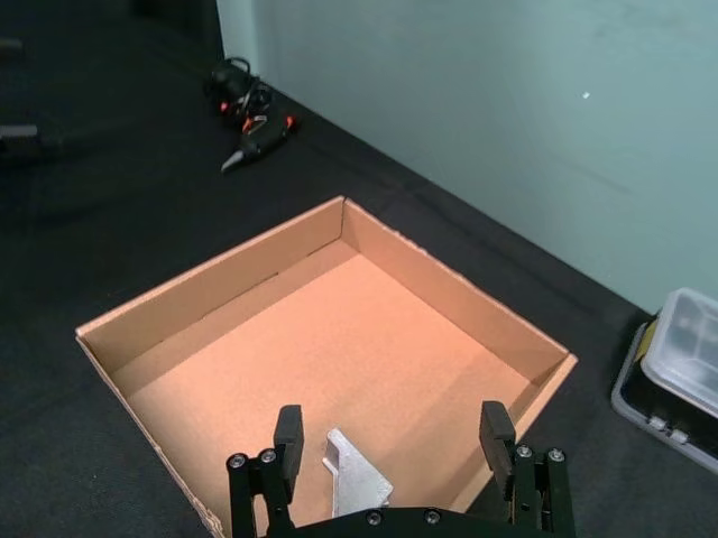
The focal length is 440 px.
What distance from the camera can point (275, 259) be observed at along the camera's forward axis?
0.32m

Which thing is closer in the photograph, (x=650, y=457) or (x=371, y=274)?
(x=650, y=457)

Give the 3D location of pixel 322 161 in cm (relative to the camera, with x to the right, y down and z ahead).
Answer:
(-3.6, -11.0, 45.1)

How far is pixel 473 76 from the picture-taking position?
25.91 inches

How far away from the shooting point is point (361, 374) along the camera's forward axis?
27.8 centimetres

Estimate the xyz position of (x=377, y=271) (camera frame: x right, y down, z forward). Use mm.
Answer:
(15, 2, 345)

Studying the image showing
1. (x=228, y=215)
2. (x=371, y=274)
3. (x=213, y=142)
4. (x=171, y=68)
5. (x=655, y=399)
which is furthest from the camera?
(x=171, y=68)

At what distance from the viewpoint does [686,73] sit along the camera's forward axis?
0.48 meters

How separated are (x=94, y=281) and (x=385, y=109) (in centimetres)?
64.1

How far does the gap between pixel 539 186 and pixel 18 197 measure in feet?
2.07

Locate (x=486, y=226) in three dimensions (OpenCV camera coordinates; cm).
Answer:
(11.7, -3.9, 40.3)

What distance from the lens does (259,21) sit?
97.1 centimetres

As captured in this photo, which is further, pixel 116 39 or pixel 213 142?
pixel 116 39

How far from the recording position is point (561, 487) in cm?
12.4

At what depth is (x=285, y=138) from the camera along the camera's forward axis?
18.56 inches

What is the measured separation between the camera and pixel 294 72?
38.01 inches

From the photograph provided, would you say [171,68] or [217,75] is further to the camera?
[171,68]

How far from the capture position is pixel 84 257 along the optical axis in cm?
32.3

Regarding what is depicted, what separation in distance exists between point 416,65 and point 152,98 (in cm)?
42.1

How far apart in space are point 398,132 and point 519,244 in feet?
1.62

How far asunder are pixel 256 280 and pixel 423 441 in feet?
0.51

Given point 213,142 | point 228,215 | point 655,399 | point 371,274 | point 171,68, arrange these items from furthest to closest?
point 171,68, point 213,142, point 228,215, point 371,274, point 655,399

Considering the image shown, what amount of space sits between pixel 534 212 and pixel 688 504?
50.1cm
